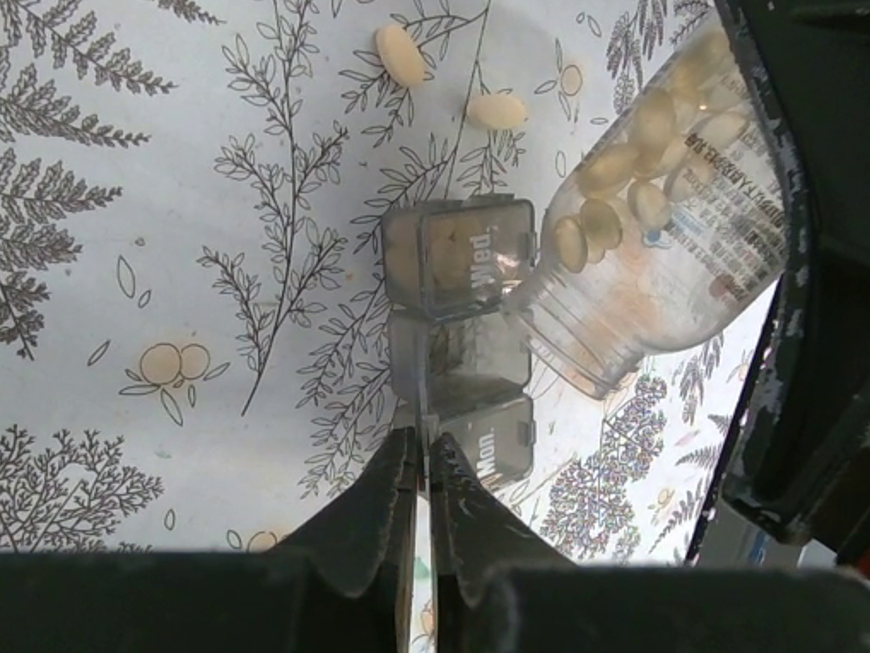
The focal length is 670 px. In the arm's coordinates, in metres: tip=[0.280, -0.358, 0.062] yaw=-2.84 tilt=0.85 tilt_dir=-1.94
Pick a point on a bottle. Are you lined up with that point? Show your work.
Bottle: pixel (664, 226)
Spot straight below the gripper: (324, 397)
Gap right in the image ≈ 0.040 m
Gap up in the image ≈ 0.049 m
Image right, in the arm's axes = (cos(yaw), sin(yaw)) = (cos(-2.84), sin(-2.84)) = (-0.955, -0.297)
Image up, in the arm's axes = (-sin(yaw), cos(yaw)) = (0.297, -0.955)
Move = gap right × image right + gap up × image up = 0.040 × (-0.955, -0.297) + 0.049 × (0.297, -0.955) = (-0.024, -0.059) m
Target = tip + move = (0.280, -0.358) + (-0.024, -0.059) = (0.256, -0.417) m
Length of the move = √((-0.024)² + (-0.059)²) = 0.064 m
Lined up (within 0.02 m)? 0.064 ≥ 0.02, so no
